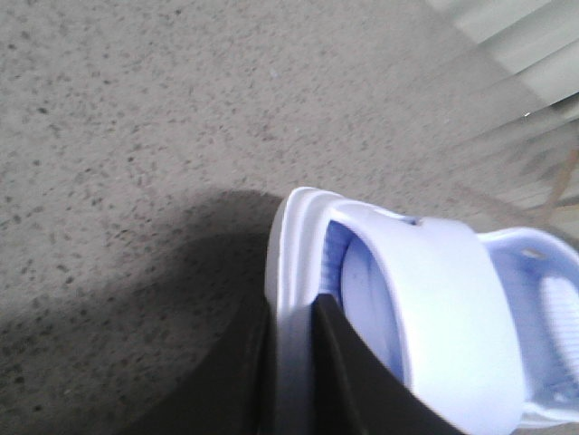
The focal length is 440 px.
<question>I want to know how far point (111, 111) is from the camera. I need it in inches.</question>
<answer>Roughly 6.6 inches.</answer>
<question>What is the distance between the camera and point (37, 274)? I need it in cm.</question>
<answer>Estimated at 13.2 centimetres.</answer>
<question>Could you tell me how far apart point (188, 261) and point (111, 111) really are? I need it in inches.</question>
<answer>The distance is about 2.5 inches.</answer>
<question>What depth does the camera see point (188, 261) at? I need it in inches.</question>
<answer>The camera is 6.6 inches from point (188, 261).</answer>
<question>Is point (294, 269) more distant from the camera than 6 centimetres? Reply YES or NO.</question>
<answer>YES.</answer>
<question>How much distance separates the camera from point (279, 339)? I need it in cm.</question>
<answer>Depth: 10.2 centimetres.</answer>
